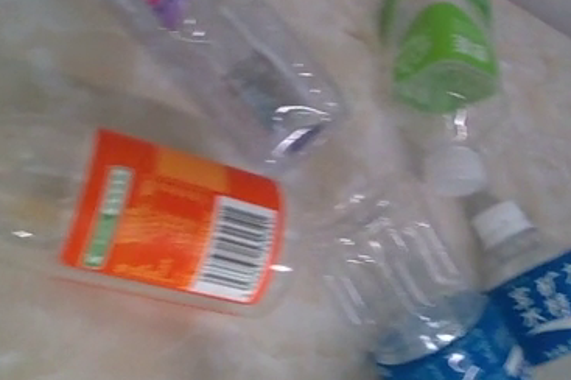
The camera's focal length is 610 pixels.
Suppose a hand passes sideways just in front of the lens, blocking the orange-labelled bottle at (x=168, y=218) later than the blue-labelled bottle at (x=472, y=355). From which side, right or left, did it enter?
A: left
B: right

B

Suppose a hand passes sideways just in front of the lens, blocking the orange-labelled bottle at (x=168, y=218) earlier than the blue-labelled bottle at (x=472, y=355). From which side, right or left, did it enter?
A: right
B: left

B

